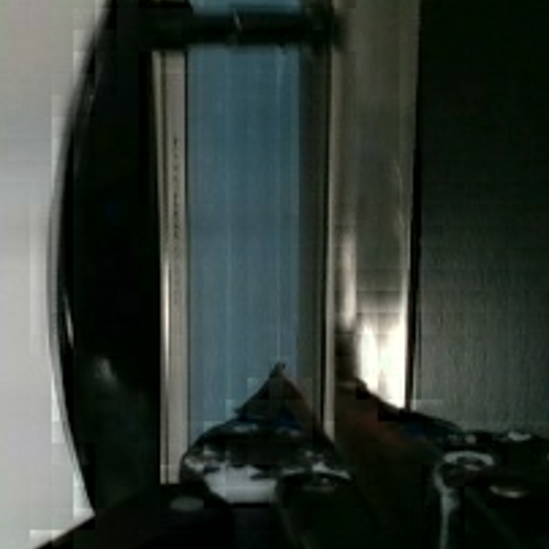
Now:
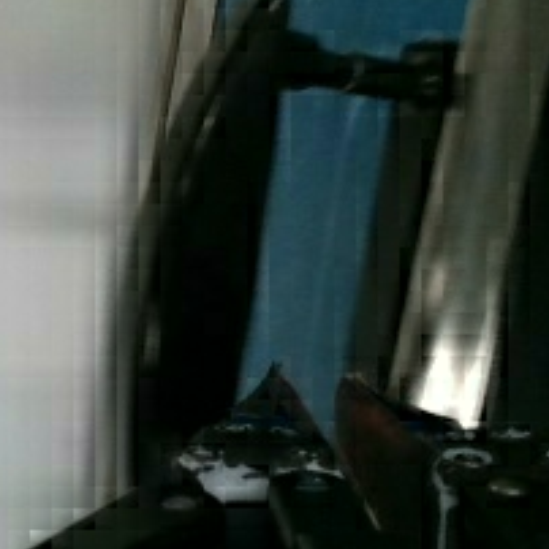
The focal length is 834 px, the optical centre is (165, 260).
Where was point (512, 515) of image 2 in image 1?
on the gripper
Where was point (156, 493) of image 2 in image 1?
on the gripper
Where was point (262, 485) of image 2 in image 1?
on the gripper
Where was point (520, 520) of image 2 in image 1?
on the gripper
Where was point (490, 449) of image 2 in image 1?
on the gripper
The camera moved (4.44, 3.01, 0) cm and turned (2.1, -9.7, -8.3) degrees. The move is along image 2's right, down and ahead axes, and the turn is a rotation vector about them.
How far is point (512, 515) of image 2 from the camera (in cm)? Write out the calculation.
In image 1: it moves with the camera, so can't triangulate
Depth by eye ≈ 11.0 cm
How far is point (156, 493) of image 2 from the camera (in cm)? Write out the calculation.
In image 1: it moves with the camera, so can't triangulate
Depth by eye ≈ 10.8 cm
